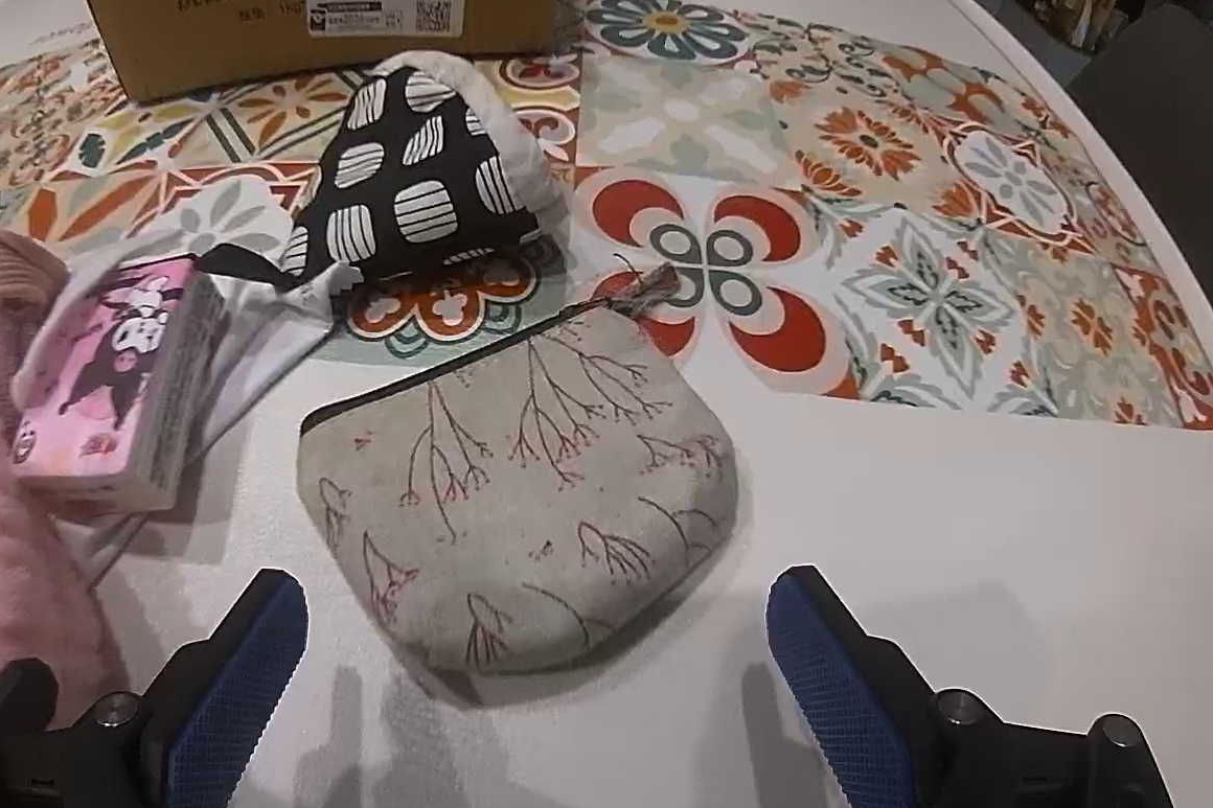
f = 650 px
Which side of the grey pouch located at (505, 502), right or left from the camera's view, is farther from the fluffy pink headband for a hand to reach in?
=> right
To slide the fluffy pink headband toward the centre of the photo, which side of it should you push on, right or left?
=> left
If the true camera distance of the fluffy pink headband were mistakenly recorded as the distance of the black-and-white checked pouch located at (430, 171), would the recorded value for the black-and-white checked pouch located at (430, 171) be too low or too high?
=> too low
